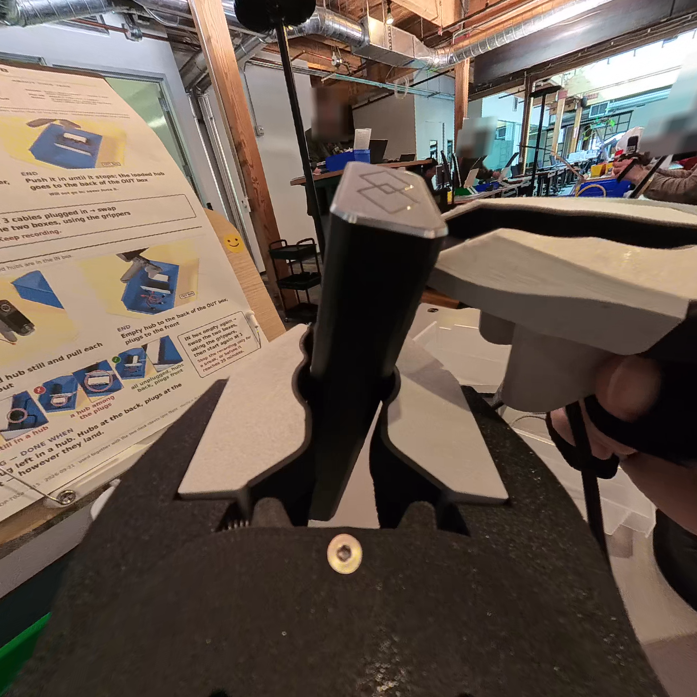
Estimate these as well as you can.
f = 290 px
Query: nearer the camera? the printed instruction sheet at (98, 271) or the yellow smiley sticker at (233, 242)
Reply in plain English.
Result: Comparing the printed instruction sheet at (98, 271) and the yellow smiley sticker at (233, 242), the smaller distance from the camera belongs to the printed instruction sheet.
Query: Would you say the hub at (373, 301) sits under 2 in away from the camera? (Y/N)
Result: N
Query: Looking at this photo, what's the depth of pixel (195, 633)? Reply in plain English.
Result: The depth of pixel (195, 633) is 1.6 in.
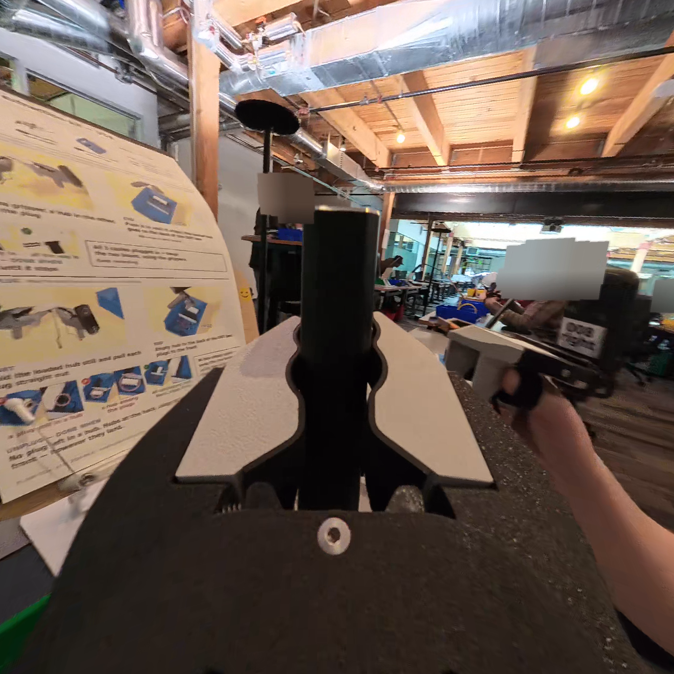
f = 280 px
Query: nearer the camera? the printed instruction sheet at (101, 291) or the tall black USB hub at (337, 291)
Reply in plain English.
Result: Comparing the printed instruction sheet at (101, 291) and the tall black USB hub at (337, 291), the smaller distance from the camera belongs to the tall black USB hub.
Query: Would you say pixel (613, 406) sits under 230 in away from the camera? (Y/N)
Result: Y
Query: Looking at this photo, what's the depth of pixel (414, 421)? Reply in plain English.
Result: The depth of pixel (414, 421) is 3.0 in.
